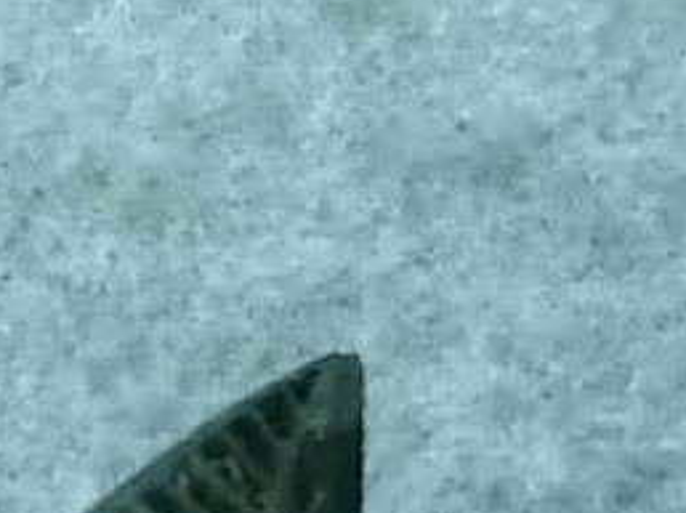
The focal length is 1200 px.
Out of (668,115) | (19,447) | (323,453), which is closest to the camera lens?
(323,453)

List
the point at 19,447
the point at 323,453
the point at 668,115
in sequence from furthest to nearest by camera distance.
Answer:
1. the point at 19,447
2. the point at 668,115
3. the point at 323,453

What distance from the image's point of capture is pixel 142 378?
0.151 metres

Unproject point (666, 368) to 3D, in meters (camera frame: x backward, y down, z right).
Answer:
(-0.133, 0.013, 0.036)

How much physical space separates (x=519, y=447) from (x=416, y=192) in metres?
0.032

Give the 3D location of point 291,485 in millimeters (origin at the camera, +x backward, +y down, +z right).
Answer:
(-108, 20, -4)

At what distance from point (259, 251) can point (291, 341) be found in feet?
0.038

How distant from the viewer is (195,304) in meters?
0.149

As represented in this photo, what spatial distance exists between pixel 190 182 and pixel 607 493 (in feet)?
0.205

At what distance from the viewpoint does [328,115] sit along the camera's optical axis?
0.146m

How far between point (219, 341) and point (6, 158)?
0.124 ft

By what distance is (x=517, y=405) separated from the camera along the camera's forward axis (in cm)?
13.8

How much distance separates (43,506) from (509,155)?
0.072m

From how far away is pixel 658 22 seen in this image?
0.135 meters

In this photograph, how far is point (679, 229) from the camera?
13.4 centimetres

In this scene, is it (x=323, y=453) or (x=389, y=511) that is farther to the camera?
(x=389, y=511)

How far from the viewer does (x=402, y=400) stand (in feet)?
0.466

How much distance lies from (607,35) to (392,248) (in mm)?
36

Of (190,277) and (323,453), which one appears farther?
(190,277)

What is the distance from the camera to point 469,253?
141 mm

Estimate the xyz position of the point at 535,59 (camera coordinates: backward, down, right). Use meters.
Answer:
(-0.139, -0.023, 0.023)

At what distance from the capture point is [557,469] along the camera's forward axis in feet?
0.448
